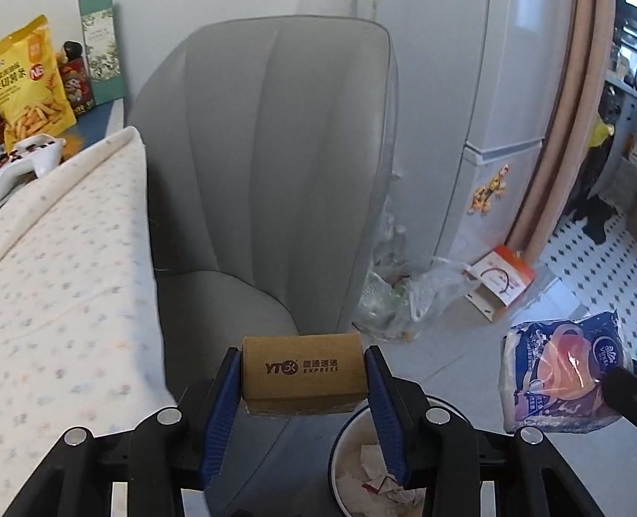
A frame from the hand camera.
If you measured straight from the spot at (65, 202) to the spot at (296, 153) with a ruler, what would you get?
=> About 29.9 centimeters.
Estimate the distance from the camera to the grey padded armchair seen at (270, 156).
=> About 44.4 centimeters.
